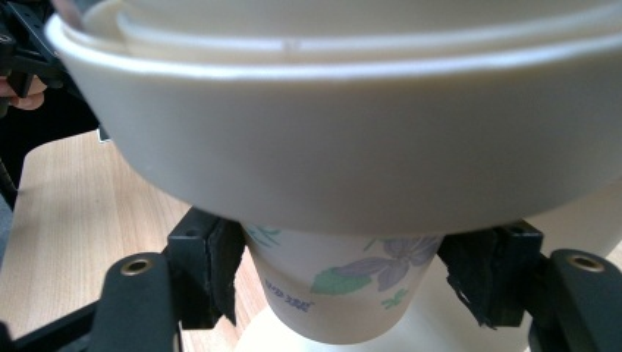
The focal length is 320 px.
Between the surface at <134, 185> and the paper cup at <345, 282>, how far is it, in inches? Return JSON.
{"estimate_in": 12.0}

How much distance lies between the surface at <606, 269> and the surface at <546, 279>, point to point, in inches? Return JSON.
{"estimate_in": 0.4}

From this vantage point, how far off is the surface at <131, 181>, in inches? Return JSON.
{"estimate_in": 12.6}

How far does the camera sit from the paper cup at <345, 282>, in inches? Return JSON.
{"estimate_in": 2.8}

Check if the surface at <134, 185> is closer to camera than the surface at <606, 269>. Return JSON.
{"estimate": false}

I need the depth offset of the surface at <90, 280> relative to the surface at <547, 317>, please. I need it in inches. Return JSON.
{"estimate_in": 6.5}

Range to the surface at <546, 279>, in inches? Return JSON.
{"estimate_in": 2.5}

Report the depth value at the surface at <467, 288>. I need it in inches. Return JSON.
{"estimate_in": 3.1}

